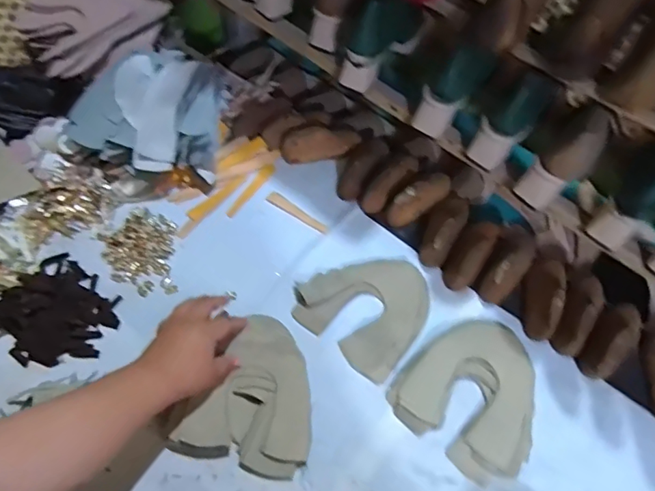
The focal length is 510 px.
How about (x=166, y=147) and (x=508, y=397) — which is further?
(x=166, y=147)

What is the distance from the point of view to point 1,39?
0.871 metres

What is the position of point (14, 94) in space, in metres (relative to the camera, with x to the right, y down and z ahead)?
(-0.495, -0.239, 0.782)

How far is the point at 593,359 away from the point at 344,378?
13.10 inches

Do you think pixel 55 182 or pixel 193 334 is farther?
pixel 55 182

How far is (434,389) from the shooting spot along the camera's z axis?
66.0cm

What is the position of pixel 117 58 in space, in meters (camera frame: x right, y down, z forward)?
(-0.332, -0.296, 0.788)

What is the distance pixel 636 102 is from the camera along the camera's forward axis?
0.539 m

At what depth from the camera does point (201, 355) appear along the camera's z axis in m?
0.594

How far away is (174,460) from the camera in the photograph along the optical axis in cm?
59.1

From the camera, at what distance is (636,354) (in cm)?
72.4

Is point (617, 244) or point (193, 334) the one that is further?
point (617, 244)

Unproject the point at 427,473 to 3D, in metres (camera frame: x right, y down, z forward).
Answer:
(0.121, 0.276, 0.618)

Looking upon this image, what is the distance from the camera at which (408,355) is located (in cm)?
68.6

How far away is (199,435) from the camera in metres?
0.593

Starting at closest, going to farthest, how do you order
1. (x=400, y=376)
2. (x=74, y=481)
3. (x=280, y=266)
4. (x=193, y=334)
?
(x=74, y=481) → (x=193, y=334) → (x=400, y=376) → (x=280, y=266)

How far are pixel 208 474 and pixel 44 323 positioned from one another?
285 millimetres

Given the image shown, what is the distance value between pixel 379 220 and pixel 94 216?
439 mm

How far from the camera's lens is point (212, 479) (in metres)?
0.588

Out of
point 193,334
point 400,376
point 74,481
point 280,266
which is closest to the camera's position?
point 74,481

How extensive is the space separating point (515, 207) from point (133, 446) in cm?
77.7

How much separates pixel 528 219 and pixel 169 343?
70.2 centimetres

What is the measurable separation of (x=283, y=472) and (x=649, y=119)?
56.2 cm
